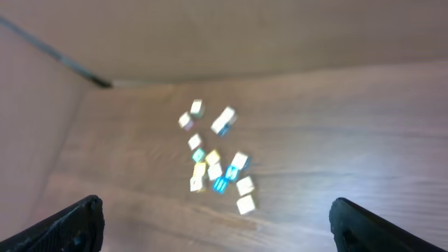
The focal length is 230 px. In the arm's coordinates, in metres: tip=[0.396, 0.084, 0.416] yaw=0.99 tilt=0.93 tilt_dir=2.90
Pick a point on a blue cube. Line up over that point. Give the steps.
Blue cube: at (232, 171)
Spot straight below the gripper: (309, 225)
Error right in the image ~ -0.151 m
Error up in the image ~ 0.114 m
Image right, in the arm's axes = (cos(yaw), sin(yaw)) = (cos(0.99), sin(0.99)) = (0.549, 0.836)
Image up, in the arm's axes = (-sin(yaw), cos(yaw)) = (-0.836, 0.549)
Move = error right * image right + error up * image up = -0.151 * (0.549, 0.836) + 0.114 * (-0.836, 0.549) = (-0.178, -0.064) m
Target = tip + move = (0.396, 0.084) + (-0.178, -0.064) = (0.218, 0.020) m
Distance to move = sqrt((-0.178)**2 + (-0.064)**2) = 0.189 m
Lined up to begin with (within 0.02 m)? 0.189 >= 0.02, so no
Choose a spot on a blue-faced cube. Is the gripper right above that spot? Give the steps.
Blue-faced cube: at (221, 182)
Spot straight below the gripper: (309, 225)
Error right in the image ~ -0.182 m
Error up in the image ~ 0.093 m
Image right, in the arm's axes = (cos(yaw), sin(yaw)) = (cos(0.99), sin(0.99)) = (0.549, 0.836)
Image up, in the arm's axes = (-sin(yaw), cos(yaw)) = (-0.836, 0.549)
Move = error right * image right + error up * image up = -0.182 * (0.549, 0.836) + 0.093 * (-0.836, 0.549) = (-0.178, -0.101) m
Target = tip + move = (0.396, 0.084) + (-0.178, -0.101) = (0.218, -0.017) m
Distance to move = sqrt((-0.178)**2 + (-0.101)**2) = 0.205 m
Lined up (within 0.02 m)? 0.205 >= 0.02, so no
